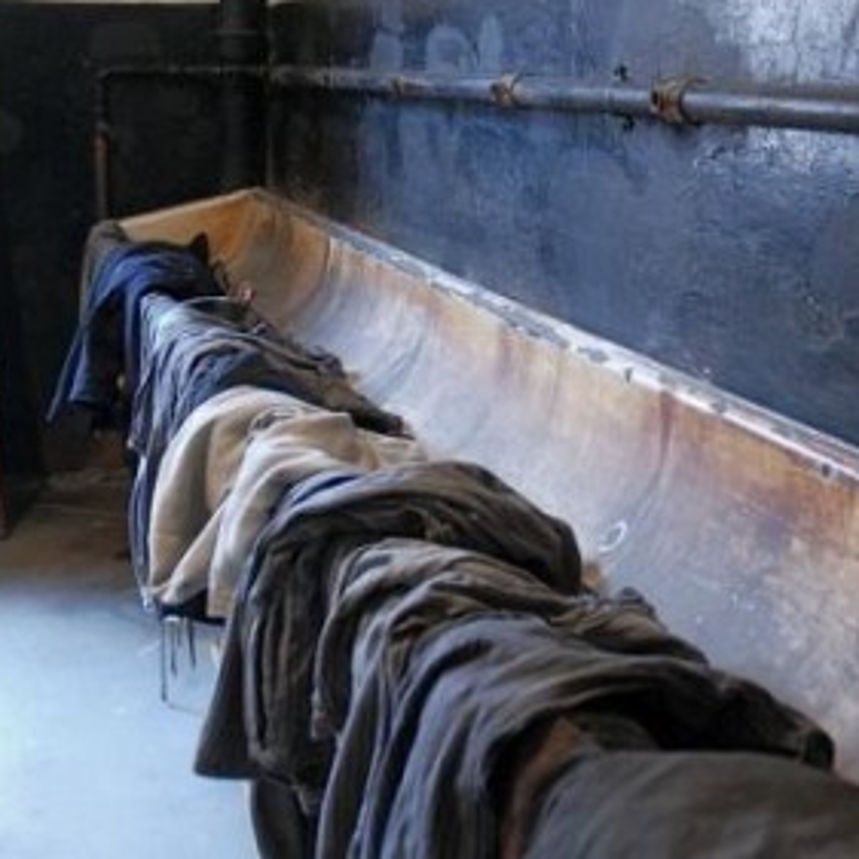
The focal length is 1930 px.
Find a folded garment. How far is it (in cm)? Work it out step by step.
Location: (310, 576)
Edges: (197, 759), (493, 475)
Size in pixels = sqrt((493 - 197)**2 + (759 - 475)**2) = 410 px
Real size ~ 47.2 cm
Depth = focal length * real size / size in pixels = 1930 * 47.2 / 410 = 222.2 cm
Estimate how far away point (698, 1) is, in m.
2.579
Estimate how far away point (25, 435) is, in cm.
514.8
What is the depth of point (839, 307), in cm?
232.7
